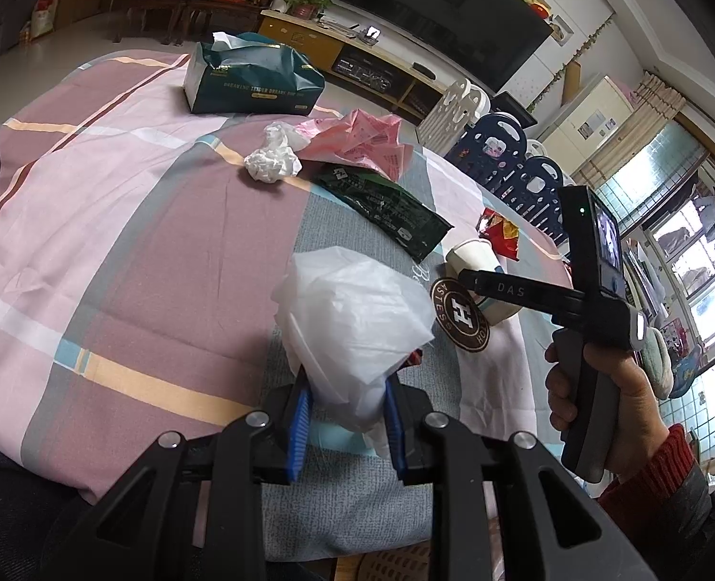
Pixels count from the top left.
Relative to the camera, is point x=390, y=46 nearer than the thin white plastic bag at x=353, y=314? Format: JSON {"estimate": false}
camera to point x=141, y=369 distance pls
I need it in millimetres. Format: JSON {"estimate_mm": 121}
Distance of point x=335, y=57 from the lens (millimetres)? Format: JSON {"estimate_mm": 1598}
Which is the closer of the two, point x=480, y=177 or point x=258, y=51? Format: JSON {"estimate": "point x=258, y=51"}
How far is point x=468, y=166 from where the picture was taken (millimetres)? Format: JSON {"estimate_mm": 1464}
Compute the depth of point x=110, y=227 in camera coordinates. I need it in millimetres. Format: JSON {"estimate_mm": 144}
